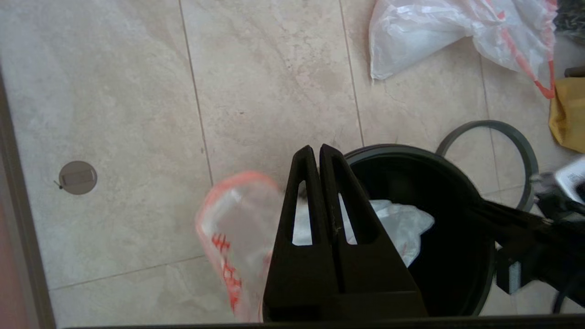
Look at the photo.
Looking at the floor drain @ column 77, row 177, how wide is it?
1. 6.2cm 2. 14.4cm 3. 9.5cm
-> 1
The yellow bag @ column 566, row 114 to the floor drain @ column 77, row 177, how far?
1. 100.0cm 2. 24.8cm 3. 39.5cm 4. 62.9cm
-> 1
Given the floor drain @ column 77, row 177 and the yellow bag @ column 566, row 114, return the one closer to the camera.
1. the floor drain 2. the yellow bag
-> 1
